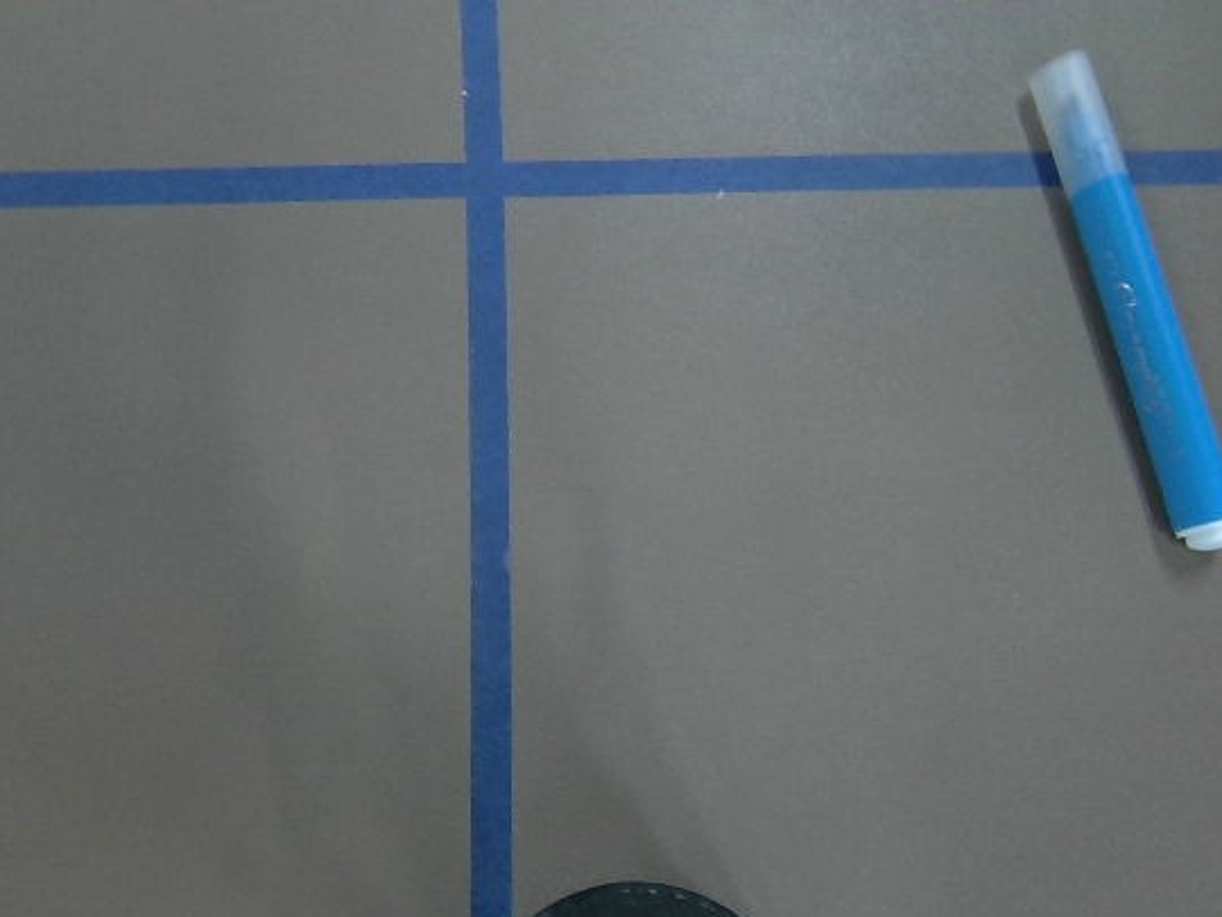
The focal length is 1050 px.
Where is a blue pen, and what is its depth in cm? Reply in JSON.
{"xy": [1202, 503], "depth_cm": 25.8}
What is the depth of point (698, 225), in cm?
28.0
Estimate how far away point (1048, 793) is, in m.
0.259
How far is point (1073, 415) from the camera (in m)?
0.274
